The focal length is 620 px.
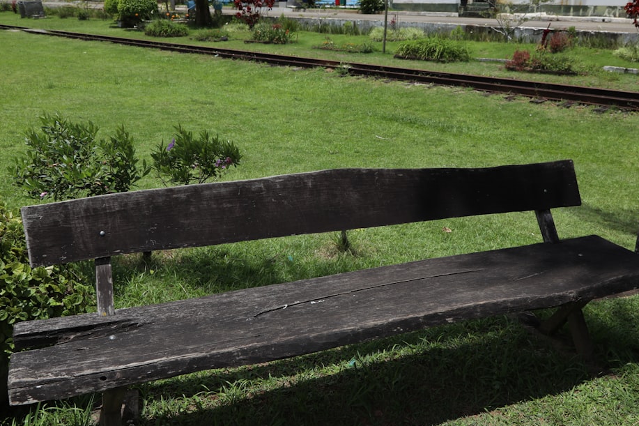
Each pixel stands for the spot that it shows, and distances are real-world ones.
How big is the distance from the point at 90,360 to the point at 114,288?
1.53 metres

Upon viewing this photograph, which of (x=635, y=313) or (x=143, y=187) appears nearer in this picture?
(x=635, y=313)

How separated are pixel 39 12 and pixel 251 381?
3217 cm

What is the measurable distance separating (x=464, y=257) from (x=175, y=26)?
65.5 feet

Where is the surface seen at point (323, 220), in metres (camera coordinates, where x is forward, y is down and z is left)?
(2.87, 0.04, -0.02)

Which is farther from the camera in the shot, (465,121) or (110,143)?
(465,121)

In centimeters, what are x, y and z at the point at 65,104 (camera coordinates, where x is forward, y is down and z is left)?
(1006, -174, 408)

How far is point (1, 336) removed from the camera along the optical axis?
2.43 meters

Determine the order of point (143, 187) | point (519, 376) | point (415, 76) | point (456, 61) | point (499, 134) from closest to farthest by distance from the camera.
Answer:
point (519, 376)
point (143, 187)
point (499, 134)
point (415, 76)
point (456, 61)

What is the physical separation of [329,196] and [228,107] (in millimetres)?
7775

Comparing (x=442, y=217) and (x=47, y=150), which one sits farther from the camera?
(x=47, y=150)

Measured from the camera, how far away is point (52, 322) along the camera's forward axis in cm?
225

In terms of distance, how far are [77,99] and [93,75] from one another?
2.73m

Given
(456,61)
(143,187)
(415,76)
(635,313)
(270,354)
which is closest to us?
(270,354)

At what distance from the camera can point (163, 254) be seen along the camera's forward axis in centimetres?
415

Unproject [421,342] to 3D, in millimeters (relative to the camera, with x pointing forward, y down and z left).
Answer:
(3186, 671, -530)

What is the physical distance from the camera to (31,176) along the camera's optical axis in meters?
3.82

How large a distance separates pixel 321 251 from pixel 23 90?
8.87 metres

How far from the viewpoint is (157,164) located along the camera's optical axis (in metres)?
4.20

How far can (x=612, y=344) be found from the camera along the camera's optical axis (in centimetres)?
308

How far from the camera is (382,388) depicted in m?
2.83

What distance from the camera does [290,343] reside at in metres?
2.21

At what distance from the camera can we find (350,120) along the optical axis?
9.50 metres
